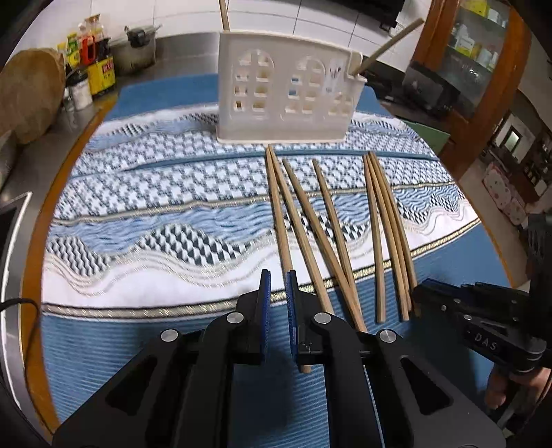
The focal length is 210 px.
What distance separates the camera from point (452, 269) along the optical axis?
0.202 meters

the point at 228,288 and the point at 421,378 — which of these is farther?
the point at 228,288

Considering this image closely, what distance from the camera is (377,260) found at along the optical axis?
0.189m

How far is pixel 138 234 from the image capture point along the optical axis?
0.163 meters

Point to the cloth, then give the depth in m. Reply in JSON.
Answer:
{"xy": [165, 206], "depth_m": 0.184}

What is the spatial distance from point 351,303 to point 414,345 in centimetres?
8.4

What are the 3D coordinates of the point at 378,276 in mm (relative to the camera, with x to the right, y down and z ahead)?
(93, 50, 177)

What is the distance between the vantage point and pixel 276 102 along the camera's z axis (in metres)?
0.219

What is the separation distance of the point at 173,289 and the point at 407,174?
35.7 cm

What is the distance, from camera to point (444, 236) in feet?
0.763

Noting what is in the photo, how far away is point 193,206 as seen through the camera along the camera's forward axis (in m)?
0.191

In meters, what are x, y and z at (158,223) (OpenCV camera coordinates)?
(-0.110, 0.001, 0.174)

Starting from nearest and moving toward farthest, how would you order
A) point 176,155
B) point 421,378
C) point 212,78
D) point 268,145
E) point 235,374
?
point 421,378
point 235,374
point 176,155
point 268,145
point 212,78

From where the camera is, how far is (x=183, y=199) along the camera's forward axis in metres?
0.193

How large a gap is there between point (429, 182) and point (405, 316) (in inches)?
10.34

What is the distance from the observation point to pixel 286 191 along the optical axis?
0.707ft

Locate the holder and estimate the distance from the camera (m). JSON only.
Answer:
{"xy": [285, 93], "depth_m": 0.212}

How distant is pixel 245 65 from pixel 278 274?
207 mm

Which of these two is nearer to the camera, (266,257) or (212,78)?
(266,257)
